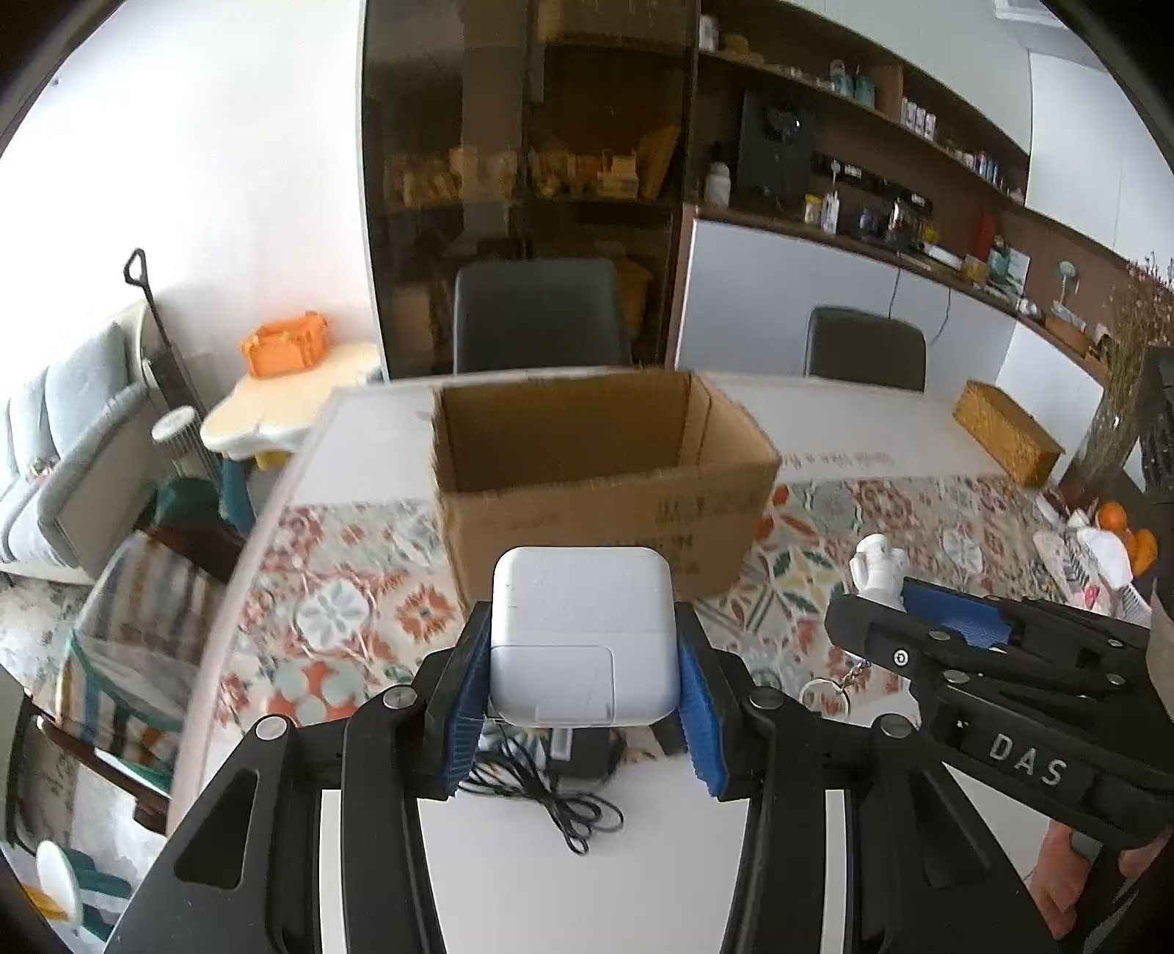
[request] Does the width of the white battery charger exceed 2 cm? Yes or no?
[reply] yes
